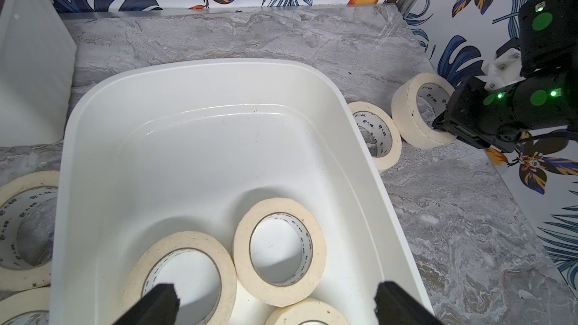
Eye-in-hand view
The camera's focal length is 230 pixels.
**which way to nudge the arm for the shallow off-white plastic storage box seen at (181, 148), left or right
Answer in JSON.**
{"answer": "left"}

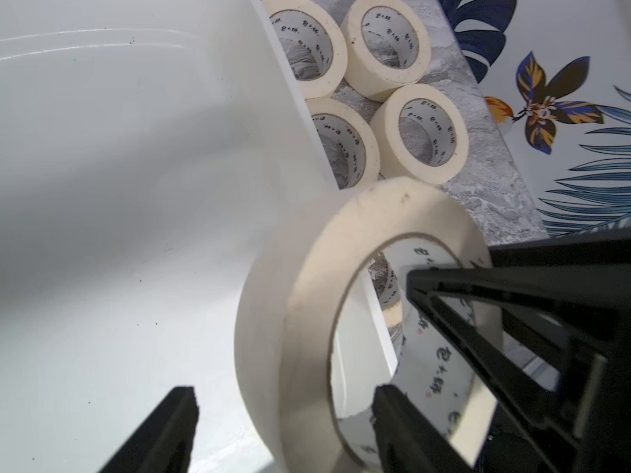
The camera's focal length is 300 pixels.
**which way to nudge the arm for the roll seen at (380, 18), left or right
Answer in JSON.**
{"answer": "right"}

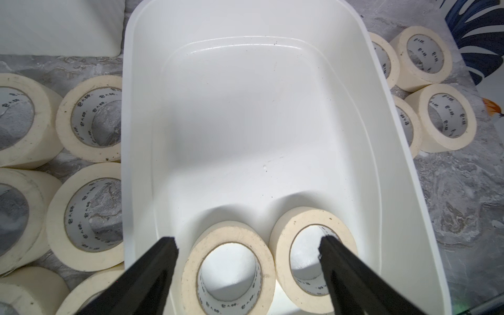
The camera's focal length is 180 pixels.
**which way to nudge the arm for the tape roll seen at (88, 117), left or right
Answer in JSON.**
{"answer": "left"}

